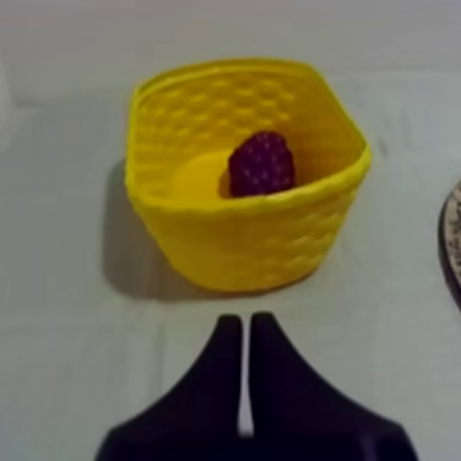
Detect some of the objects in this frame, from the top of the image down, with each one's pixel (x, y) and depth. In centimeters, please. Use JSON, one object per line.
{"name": "yellow basket", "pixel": [185, 121], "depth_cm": 51.0}
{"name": "purple blackberry", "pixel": [262, 164], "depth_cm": 45.5}

